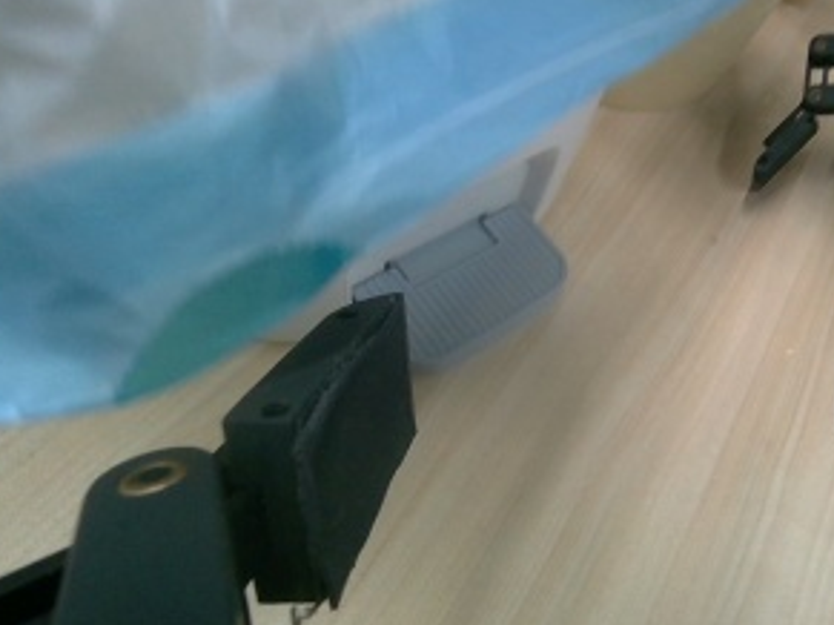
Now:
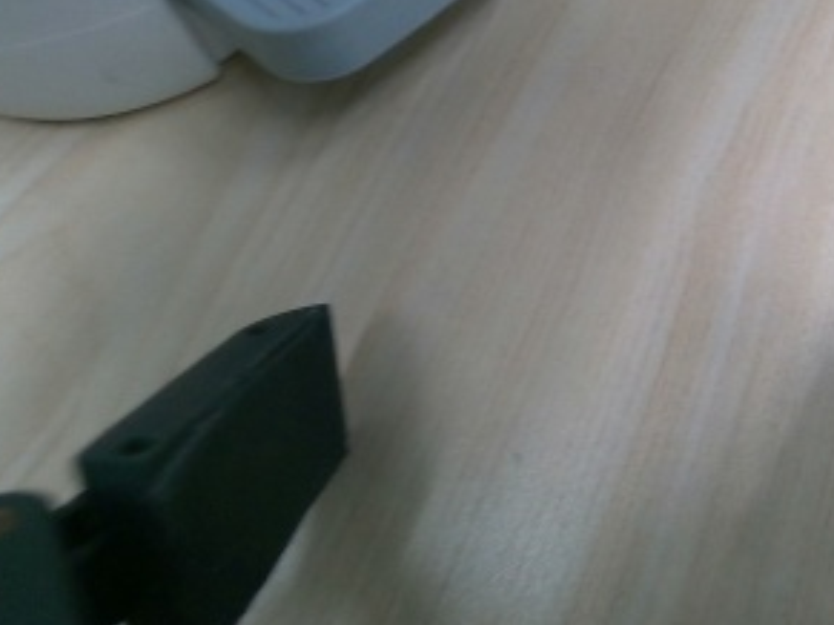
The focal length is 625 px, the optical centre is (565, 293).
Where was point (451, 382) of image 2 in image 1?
[449, 536]
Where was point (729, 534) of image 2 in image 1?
out of view
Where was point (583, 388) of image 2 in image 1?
[514, 551]
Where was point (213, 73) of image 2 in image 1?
hidden
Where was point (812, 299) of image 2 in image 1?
[635, 523]
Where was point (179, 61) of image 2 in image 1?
hidden
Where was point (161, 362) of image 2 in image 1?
hidden
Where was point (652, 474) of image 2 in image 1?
[539, 602]
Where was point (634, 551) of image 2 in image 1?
out of view
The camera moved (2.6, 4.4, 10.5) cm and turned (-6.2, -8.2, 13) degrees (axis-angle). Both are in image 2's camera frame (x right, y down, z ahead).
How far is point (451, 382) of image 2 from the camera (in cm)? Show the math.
In image 1: (449, 536)
Lens distortion: small
Corrected for the turn = (449, 536) rotated by (6.2, 8.2, -13) degrees = (589, 468)
Disparity in x = 589 - 451 = 138 px
Pixels from centre = 589 - 565 = 24 px
Depth = (focal length * move right - pixels from centre * move ahead) / disparity = (625 * 2.6 - 24 * 10.5) / 138 = (1625 - 252) / 138 = 1373 / 138 = 9.9 cm
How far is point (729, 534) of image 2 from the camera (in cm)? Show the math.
In image 1: out of view, so can't triangulate
Depth by eye: about 9.2 cm
